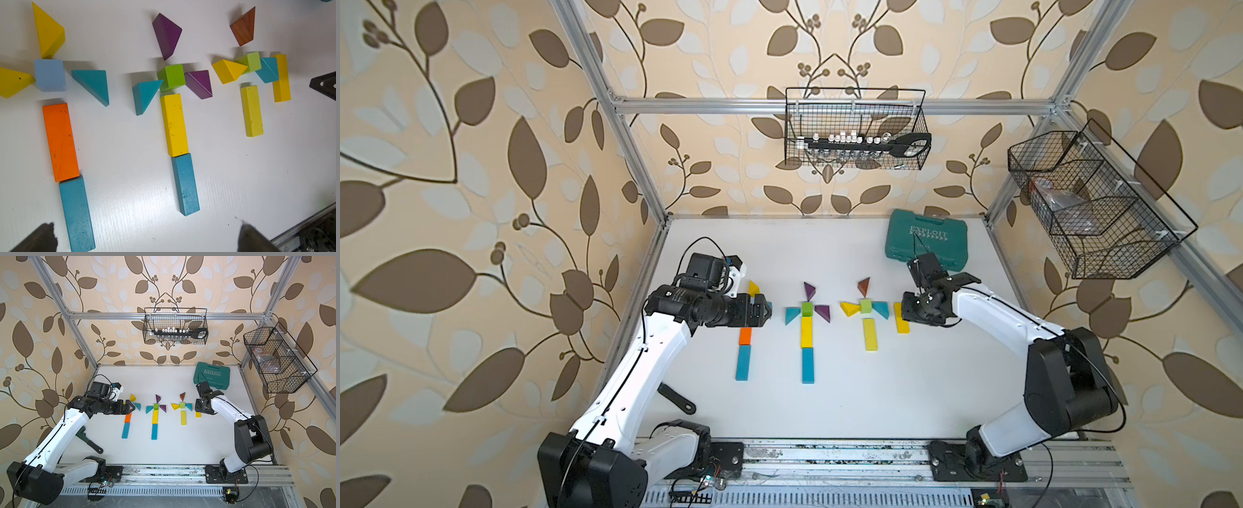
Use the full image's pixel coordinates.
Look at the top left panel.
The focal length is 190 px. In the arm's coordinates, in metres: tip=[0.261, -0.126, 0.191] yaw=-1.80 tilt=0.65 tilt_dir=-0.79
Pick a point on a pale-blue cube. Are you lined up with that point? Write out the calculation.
Pale-blue cube: at (49, 75)
Where the gripper would land if lowered straight down: (99, 175)
Error right in the image ~ -0.062 m
Error up in the image ~ 0.115 m
Image right, in the arm's axes = (cos(yaw), sin(yaw)) = (cos(-1.80), sin(-1.80)) = (-0.227, -0.974)
Image up, in the arm's axes = (-sin(yaw), cos(yaw)) = (0.974, -0.227)
Move = error right * image right + error up * image up = -0.062 * (-0.227, -0.974) + 0.115 * (0.974, -0.227) = (0.126, 0.034) m
Target = tip + move = (0.261, -0.126) + (0.126, 0.034) = (0.387, -0.092) m
Length of the move = sqrt(0.126**2 + 0.034**2) = 0.131 m
Lined up (within 0.02 m)? 0.131 >= 0.02, so no
